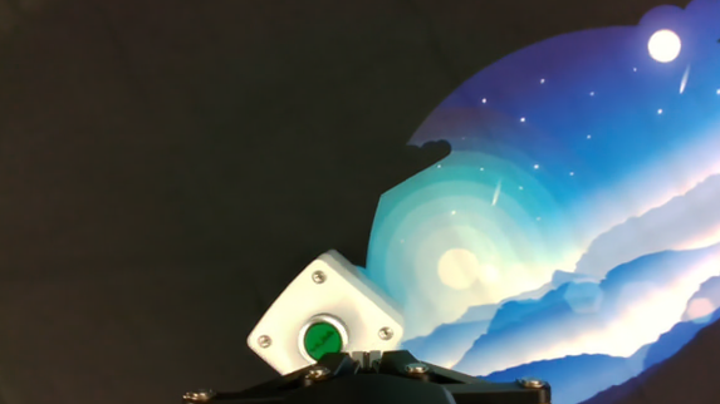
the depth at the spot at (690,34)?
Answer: 39.6 centimetres
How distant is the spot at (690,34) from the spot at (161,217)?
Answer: 39.8 centimetres
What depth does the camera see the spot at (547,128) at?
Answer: 40.2 centimetres
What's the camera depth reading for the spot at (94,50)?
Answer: 42.4 centimetres
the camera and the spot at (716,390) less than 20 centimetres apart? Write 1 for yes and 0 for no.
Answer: 0
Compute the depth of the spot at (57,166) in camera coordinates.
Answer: 42.5 centimetres
